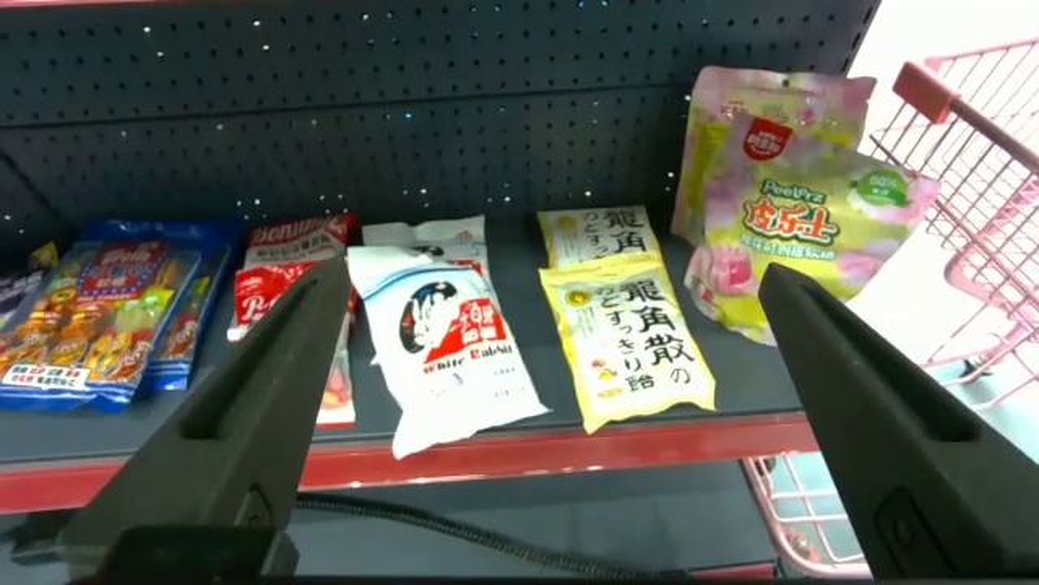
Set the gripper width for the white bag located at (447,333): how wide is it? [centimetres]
I'd estimate 11.5 cm.
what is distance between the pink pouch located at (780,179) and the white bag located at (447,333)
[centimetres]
Roughly 30.7 cm.
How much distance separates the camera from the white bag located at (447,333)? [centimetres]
46.2 cm.
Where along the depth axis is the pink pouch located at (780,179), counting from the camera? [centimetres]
That's 44.2 cm.
